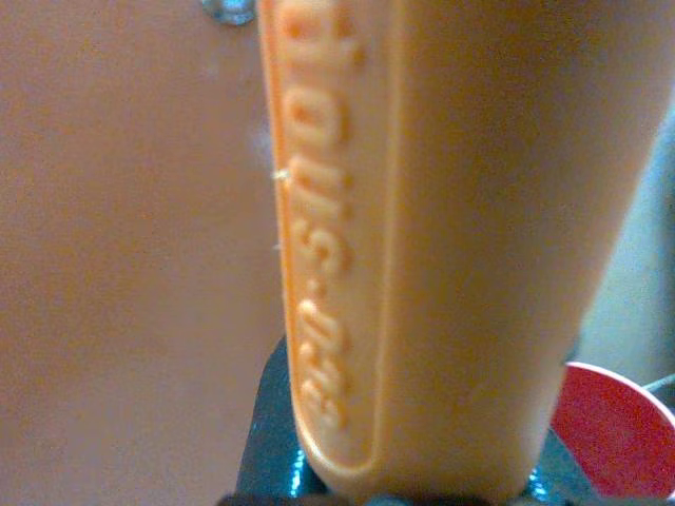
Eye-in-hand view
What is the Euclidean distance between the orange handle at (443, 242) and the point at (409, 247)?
0.4 cm.
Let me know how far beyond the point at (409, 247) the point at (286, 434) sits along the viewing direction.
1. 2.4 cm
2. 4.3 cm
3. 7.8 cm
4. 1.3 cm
1.
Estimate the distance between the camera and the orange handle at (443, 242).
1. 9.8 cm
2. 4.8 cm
2.
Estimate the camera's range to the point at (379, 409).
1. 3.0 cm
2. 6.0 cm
2.
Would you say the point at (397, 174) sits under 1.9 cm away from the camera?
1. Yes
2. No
2.
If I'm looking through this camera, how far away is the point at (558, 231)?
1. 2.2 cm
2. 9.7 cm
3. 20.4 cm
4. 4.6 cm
4.
